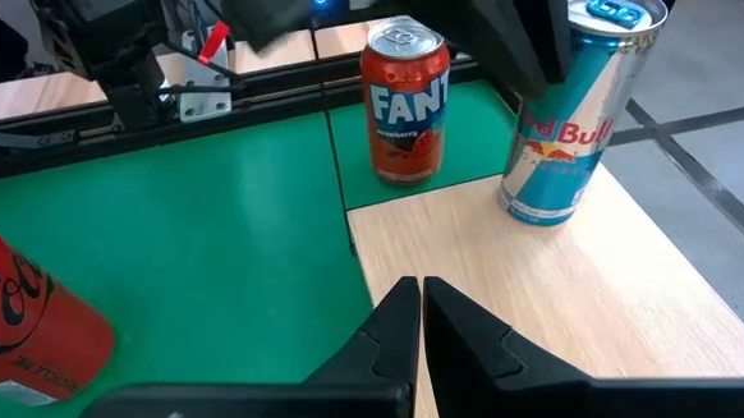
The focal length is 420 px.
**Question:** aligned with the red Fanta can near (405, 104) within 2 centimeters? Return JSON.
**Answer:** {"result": false}

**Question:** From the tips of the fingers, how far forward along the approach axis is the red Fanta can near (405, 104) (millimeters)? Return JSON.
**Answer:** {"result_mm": 217}

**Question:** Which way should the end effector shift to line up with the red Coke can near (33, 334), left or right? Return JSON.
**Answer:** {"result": "left"}

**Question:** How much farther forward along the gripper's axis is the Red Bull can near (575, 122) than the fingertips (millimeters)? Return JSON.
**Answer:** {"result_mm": 120}

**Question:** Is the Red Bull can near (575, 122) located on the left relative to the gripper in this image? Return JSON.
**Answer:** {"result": false}

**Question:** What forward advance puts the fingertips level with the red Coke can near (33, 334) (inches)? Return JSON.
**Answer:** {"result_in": 3.5}

